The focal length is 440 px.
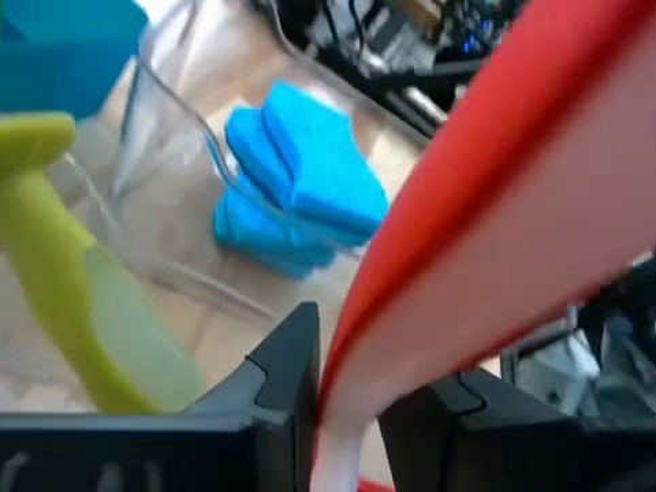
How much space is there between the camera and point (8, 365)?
170 millimetres

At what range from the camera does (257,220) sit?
9.91 inches

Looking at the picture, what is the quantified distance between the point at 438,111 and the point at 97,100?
0.47 metres

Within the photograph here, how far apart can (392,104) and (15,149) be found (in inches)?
20.57

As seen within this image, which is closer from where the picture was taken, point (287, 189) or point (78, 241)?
point (78, 241)

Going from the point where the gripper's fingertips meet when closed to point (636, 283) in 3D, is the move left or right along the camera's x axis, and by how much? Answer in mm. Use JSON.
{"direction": "right", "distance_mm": 417}

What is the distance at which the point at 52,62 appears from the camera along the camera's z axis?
8.18 inches

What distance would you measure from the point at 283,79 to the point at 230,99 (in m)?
0.10

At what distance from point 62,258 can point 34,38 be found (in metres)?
0.24

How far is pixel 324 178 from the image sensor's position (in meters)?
0.25

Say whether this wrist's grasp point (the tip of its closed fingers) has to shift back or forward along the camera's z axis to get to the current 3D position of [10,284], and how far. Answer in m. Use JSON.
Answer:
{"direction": "forward", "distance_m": 0.079}

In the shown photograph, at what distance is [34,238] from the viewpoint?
0.376 feet

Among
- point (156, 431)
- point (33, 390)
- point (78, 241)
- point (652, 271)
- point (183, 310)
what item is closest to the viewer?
point (156, 431)

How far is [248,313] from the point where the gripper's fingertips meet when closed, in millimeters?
160

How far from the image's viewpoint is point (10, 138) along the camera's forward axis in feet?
0.34

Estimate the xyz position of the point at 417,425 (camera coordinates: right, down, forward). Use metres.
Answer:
(0.014, 0.029, 0.072)

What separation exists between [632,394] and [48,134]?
203.3 centimetres

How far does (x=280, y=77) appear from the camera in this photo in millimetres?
479

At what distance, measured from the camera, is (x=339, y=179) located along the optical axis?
10.03 inches

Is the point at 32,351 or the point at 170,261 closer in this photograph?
the point at 32,351

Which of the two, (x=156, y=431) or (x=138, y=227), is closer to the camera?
(x=156, y=431)

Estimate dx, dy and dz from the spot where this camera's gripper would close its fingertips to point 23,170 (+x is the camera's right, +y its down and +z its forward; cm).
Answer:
(-8.4, -4.0, 0.1)

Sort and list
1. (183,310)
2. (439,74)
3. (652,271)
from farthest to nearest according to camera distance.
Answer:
(652,271)
(439,74)
(183,310)

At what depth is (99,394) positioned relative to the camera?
0.406 ft

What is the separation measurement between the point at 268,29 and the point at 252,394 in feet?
1.83

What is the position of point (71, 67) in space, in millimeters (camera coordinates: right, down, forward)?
(-134, -93, 224)

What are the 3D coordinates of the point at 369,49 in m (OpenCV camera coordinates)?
(0.057, -0.271, 0.616)
